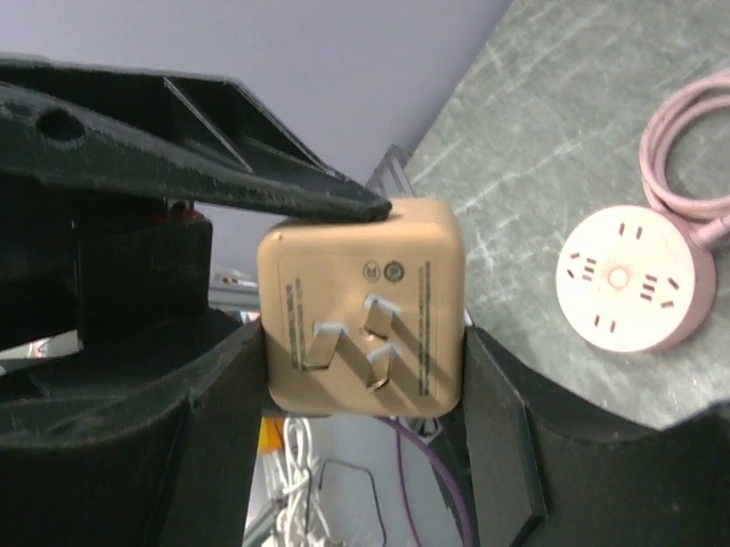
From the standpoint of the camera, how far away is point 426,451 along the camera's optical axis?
0.512m

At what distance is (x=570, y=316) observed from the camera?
36.0cm

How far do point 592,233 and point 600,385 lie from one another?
0.382 feet

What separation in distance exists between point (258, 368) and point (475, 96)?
48.8 centimetres

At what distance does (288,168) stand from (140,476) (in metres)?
0.094

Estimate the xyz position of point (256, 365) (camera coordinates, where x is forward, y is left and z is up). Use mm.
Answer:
(125, 27, -23)

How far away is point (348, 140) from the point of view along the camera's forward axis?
0.628m

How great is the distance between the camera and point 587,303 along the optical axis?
1.145 ft

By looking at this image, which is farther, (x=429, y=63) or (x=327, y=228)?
(x=429, y=63)

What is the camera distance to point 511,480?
0.273 ft

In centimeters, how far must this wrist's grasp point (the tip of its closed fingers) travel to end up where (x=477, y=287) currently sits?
36.4

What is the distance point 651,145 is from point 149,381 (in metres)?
0.348

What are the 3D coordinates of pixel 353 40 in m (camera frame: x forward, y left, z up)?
(0.525, 0.012, 0.248)

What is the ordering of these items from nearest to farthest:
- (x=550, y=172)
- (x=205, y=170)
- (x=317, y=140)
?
(x=205, y=170) < (x=550, y=172) < (x=317, y=140)

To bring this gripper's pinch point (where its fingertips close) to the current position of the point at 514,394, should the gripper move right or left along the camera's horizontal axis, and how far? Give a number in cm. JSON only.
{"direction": "right", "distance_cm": 2.5}

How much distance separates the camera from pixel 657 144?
33.8cm

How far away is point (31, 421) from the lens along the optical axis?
0.427 feet

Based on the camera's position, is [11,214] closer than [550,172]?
Yes

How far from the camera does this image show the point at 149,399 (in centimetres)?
8.9

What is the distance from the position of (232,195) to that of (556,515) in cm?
10.0

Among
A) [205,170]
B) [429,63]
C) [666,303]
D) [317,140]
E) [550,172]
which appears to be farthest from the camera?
[317,140]

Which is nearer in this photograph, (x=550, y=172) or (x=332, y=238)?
(x=332, y=238)

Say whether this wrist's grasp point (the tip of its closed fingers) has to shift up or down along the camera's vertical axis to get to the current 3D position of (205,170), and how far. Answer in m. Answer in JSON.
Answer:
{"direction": "up", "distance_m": 0.044}

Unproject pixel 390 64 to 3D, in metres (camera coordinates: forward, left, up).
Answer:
(0.557, -0.029, 0.237)

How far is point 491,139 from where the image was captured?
1.659ft

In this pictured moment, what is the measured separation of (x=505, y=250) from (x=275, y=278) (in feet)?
1.211

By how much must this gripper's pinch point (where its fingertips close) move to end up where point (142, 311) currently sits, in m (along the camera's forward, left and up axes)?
(0.035, 0.083, 0.004)
